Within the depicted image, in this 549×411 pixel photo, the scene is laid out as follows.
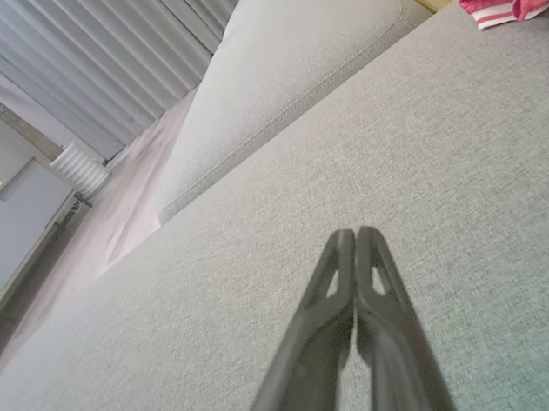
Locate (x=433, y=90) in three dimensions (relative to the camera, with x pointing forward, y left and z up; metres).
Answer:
(0.273, -0.106, 0.077)

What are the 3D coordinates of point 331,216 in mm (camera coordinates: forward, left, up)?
(259, -35, -7)

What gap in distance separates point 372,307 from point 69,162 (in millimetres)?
3922

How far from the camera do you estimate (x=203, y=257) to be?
35.6cm

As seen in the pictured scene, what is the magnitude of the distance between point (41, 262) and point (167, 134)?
118.8cm

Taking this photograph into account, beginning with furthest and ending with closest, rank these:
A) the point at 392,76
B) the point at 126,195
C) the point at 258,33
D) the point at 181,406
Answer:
1. the point at 126,195
2. the point at 258,33
3. the point at 392,76
4. the point at 181,406

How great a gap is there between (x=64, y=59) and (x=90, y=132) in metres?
0.675

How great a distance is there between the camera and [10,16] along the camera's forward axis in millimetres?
3707

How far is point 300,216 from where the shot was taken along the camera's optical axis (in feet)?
0.934

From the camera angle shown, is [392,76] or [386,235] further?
[392,76]

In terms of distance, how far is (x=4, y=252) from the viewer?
8.647 feet

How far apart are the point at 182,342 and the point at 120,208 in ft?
8.354

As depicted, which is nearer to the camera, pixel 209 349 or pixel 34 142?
pixel 209 349

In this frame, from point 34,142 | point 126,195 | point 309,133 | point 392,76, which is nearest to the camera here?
point 392,76

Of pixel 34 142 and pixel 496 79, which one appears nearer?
pixel 496 79

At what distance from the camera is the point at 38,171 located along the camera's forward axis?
10.629ft

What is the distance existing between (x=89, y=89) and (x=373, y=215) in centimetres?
430.7

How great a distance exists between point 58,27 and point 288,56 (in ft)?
12.204

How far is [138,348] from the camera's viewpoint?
333mm

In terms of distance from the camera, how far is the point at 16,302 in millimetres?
2600

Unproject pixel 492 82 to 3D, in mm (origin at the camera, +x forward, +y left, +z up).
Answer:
(234, -127, 73)

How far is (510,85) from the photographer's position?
22.1 cm

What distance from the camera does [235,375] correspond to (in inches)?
9.18
